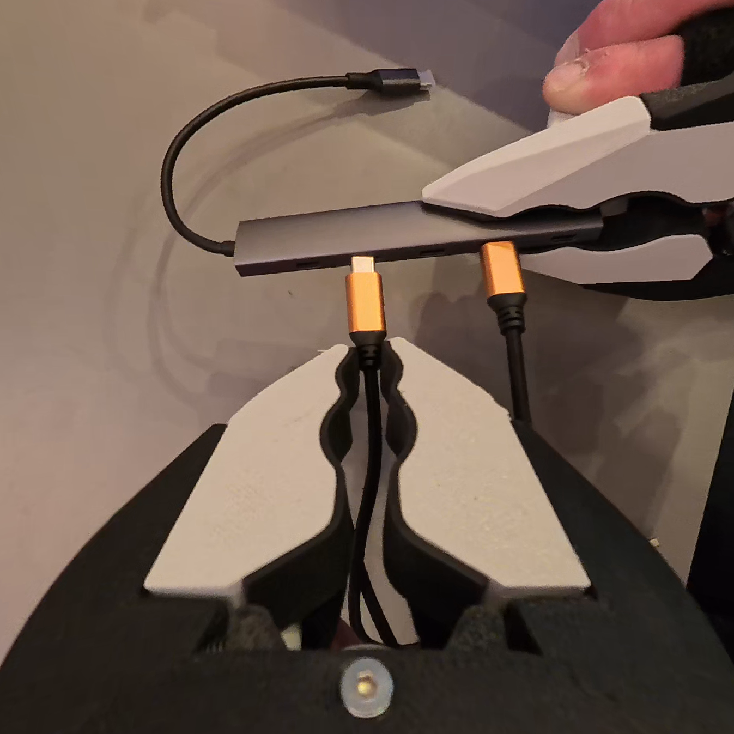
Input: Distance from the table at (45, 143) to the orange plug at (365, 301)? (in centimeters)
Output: Close to 18 cm.
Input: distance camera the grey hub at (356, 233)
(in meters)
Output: About 0.15 m.
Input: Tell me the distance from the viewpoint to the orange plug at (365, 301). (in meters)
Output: Looks like 0.14 m.
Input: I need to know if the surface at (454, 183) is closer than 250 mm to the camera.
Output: yes
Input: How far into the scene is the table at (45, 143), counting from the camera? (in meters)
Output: The table at (45, 143) sits about 0.20 m away.
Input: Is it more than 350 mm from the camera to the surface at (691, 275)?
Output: no
